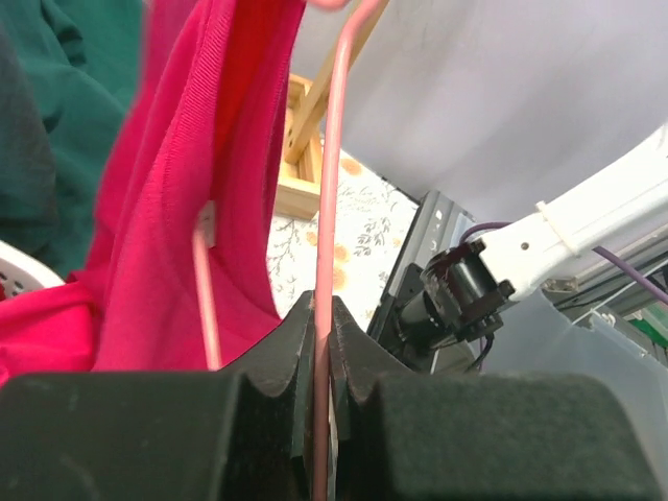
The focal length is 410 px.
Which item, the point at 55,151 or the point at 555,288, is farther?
the point at 555,288

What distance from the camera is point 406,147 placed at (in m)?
0.66

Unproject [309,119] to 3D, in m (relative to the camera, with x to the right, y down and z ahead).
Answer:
(-0.020, -0.168, 0.509)

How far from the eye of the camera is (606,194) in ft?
1.06

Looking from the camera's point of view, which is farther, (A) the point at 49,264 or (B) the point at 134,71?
(B) the point at 134,71

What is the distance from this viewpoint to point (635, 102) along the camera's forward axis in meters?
0.52

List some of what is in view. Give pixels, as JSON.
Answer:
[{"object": "pale-pink hanger", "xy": [330, 219]}, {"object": "shirt", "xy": [167, 209]}]

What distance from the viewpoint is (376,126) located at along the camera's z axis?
25.75 inches

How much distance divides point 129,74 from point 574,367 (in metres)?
0.73

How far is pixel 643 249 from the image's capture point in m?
0.58

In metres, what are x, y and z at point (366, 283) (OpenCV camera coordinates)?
(0.051, 0.036, 0.507)

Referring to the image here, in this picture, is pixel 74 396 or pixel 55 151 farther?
pixel 55 151

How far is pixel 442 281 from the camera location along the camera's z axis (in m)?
0.40

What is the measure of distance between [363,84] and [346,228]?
0.774 ft

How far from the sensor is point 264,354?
3.48 inches

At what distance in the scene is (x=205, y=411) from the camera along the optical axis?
0.03 metres

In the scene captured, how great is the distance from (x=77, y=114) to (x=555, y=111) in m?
0.58

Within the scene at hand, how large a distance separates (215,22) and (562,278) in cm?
70.2
